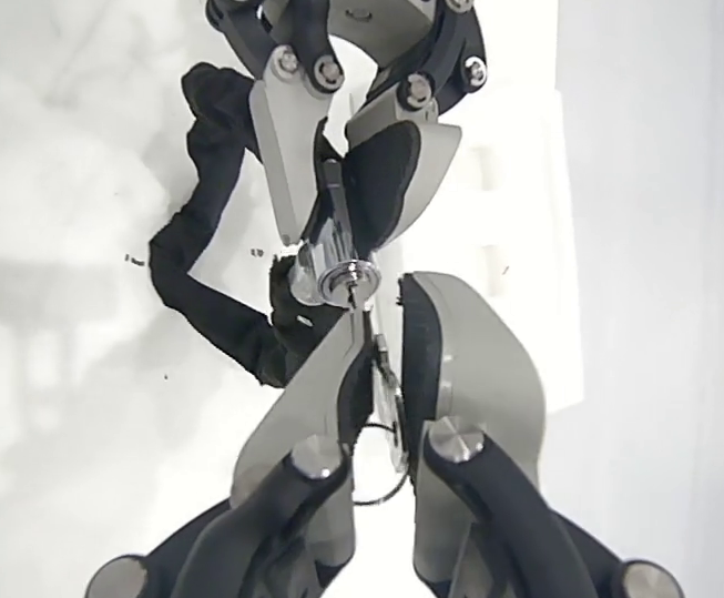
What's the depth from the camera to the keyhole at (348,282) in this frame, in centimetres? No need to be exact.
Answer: 17
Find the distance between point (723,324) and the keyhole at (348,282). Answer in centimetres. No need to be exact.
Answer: 216
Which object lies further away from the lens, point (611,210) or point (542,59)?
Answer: point (611,210)
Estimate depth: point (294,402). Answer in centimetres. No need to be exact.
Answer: 10
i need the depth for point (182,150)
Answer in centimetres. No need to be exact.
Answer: 37
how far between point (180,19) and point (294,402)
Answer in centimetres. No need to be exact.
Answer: 35
